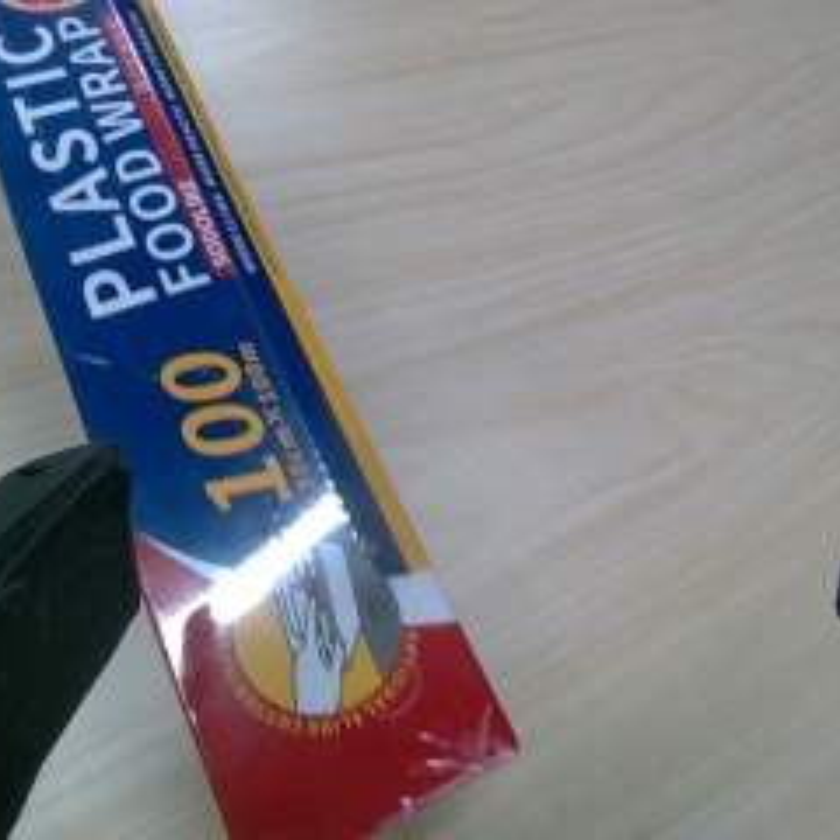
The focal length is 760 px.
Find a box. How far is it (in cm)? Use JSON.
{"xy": [337, 698], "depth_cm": 13.1}
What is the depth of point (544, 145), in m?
0.281
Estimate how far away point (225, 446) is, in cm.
14.5
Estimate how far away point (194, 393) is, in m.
0.149
